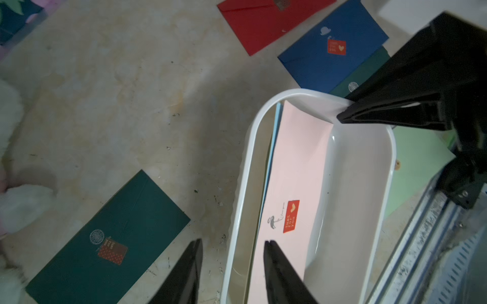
Along the camera's viewing axis, the dark green envelope at pixel (142,221) is 0.27m out.
Ignoring sideways offset, the pink envelope at pixel (291,203) is ahead of the fingertips along the gripper's axis by 0.07m.
The lateral shift required before the jaws line up with the dark green envelope at pixel (142,221) is 0.15m to the left.
